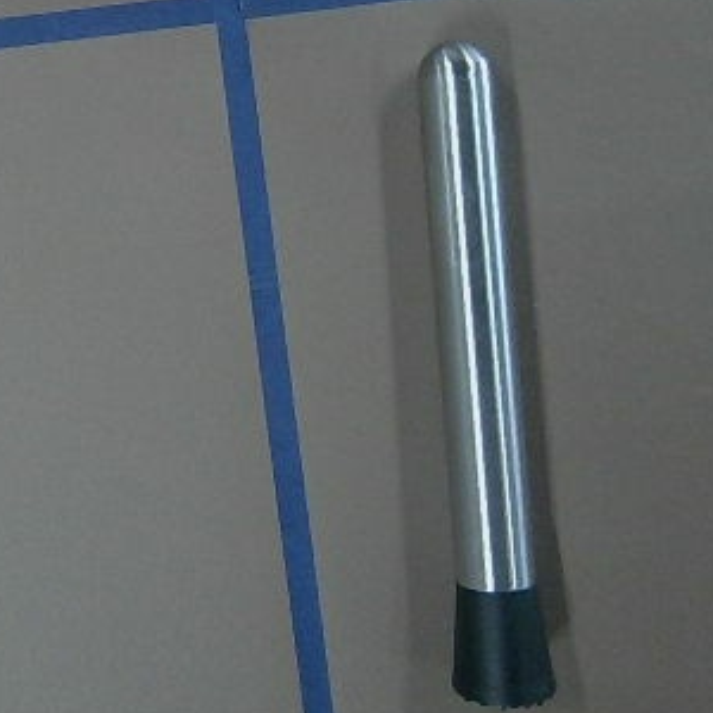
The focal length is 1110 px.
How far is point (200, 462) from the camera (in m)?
0.37
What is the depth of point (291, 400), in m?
0.37
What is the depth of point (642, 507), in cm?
37.0
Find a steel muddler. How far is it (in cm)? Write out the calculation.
Pixel: (483, 383)
Opposite edges: (468, 45), (505, 707)
Apparent size = sqrt((505 - 468)**2 + (707 - 45)**2) = 663 px
Real size ~ 21.4 cm
Distance from the camera = focal length * real size / apparent size = 1110 * 21.4 / 663 = 35.8 cm
